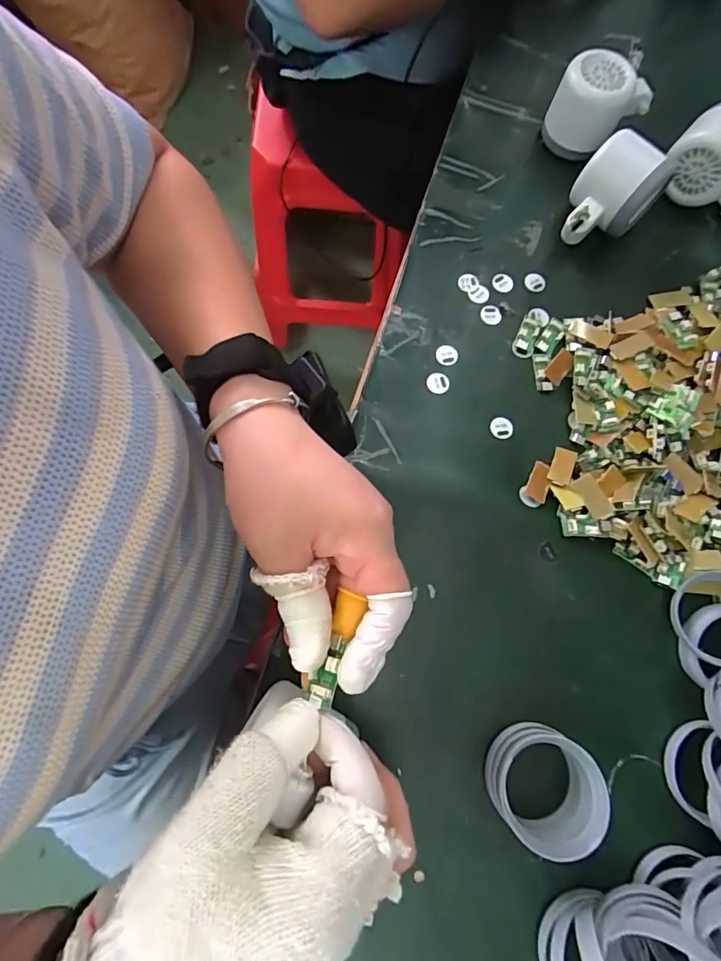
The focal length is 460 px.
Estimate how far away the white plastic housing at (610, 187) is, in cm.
38.2
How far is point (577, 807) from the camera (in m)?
0.254
